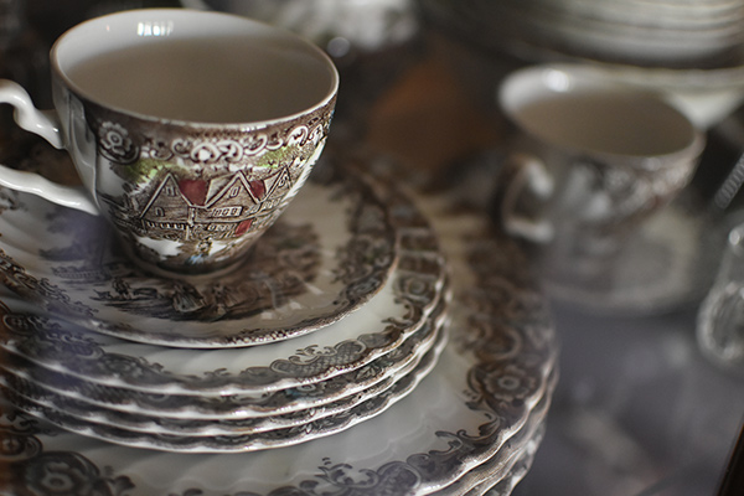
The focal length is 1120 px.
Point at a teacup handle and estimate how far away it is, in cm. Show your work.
Pixel: (516, 187)
Opposite edges: (518, 153), (528, 239)
Size in the image = √((528 − 518)² + (239 − 153)²) = 87 px
True size ≈ 3.5 cm
Distance = focal length × true size ÷ size in the image = 1120 × 3.5 ÷ 87 = 45.1 cm
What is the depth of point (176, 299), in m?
0.352
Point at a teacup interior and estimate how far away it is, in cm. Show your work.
Pixel: (194, 67)
Opposite edges: (55, 55), (335, 79)
Size in the image = √((335 − 55)² + (79 − 55)²) = 281 px
True size ≈ 9.8 cm
Distance = focal length × true size ÷ size in the image = 1120 × 9.8 ÷ 281 = 39.1 cm
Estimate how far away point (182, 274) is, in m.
0.368
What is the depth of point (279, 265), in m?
0.379
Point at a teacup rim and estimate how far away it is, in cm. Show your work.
Pixel: (201, 124)
Opposite edges: (50, 57), (337, 84)
Size in the image = √((337 − 50)² + (84 − 57)²) = 288 px
True size ≈ 9.1 cm
Distance = focal length × true size ÷ size in the image = 1120 × 9.1 ÷ 288 = 35.4 cm
